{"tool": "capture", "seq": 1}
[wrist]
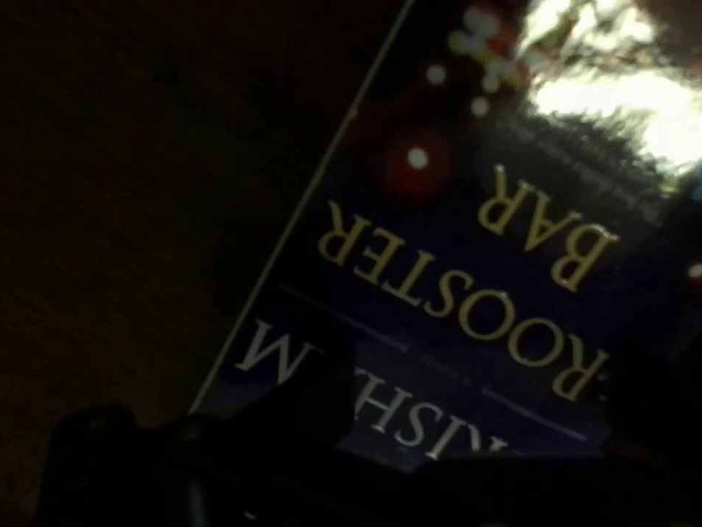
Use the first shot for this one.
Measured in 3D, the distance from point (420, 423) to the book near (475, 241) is 5.0 centimeters.
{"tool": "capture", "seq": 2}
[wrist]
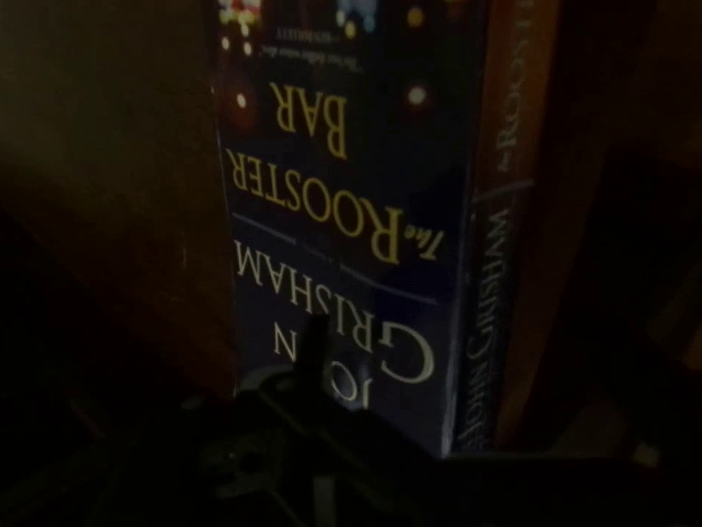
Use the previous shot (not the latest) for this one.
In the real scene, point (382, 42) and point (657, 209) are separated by 7.8 centimeters, point to point.
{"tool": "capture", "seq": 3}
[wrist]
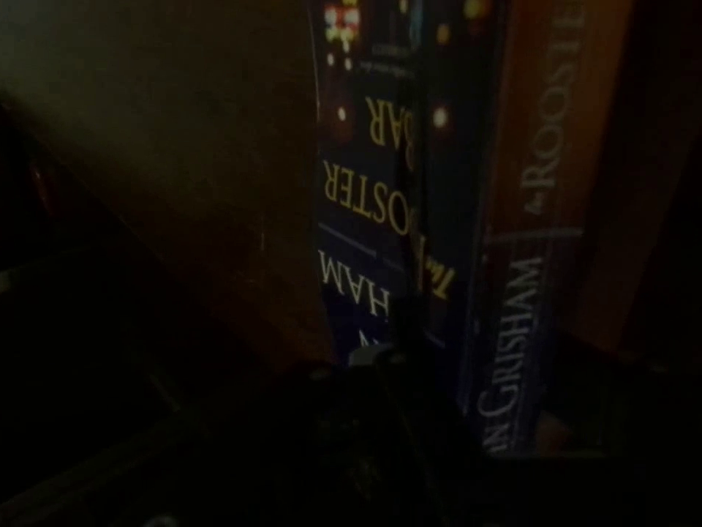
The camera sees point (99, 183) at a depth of 58.4 centimeters.
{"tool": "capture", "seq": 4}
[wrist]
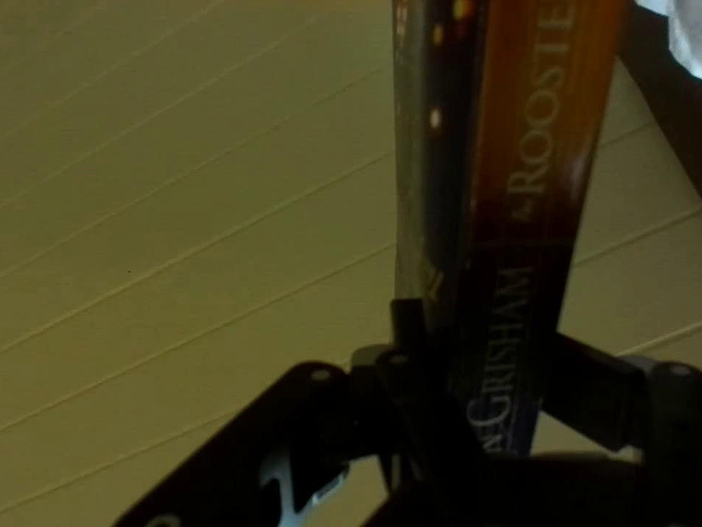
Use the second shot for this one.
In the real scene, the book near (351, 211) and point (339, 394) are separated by 7.1 centimeters, point to point.
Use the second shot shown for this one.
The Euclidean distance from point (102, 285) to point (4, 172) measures 18.3 centimeters.
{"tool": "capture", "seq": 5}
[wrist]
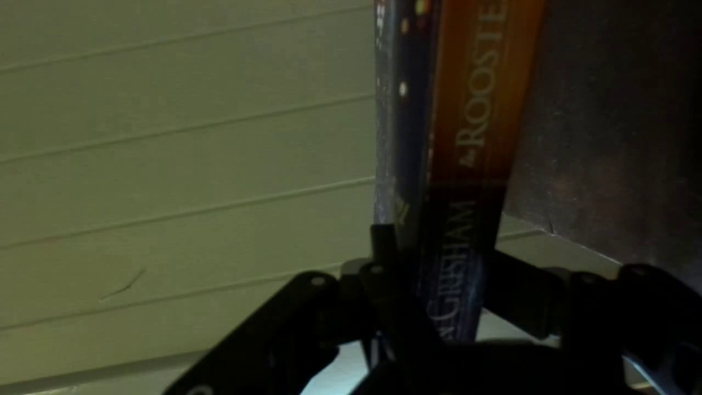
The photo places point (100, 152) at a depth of 36.2 centimeters.
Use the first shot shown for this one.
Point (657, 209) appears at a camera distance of 12.0 centimeters.
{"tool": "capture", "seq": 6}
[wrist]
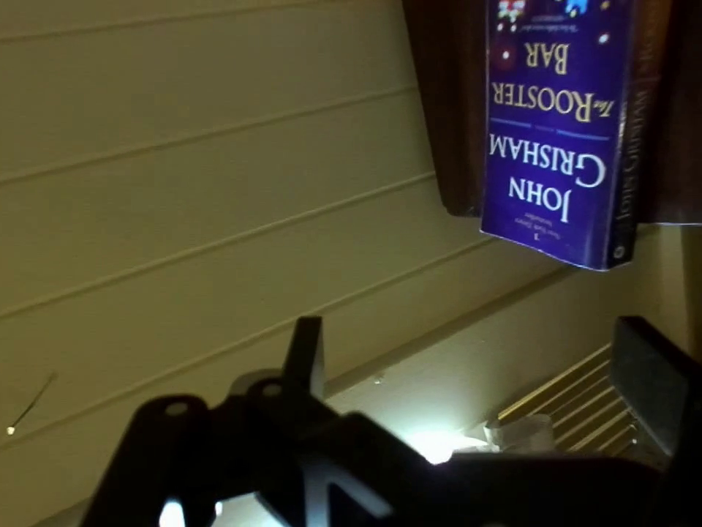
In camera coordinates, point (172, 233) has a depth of 43.5 centimeters.
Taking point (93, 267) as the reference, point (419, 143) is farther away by 11.4 centimeters.
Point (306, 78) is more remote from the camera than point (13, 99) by 9.1 centimeters.
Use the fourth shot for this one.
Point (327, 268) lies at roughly 48.3 centimeters from the camera.
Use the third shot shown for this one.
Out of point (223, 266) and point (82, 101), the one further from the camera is point (82, 101).
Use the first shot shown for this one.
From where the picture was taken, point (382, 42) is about 13.7 centimeters away.
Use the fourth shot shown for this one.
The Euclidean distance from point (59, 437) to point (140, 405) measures 9.5 centimeters.
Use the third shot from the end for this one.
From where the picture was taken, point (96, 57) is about 55.0 centimeters away.
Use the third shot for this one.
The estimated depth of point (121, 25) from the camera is 37.1 centimeters.
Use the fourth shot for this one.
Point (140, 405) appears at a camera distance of 52.1 centimeters.
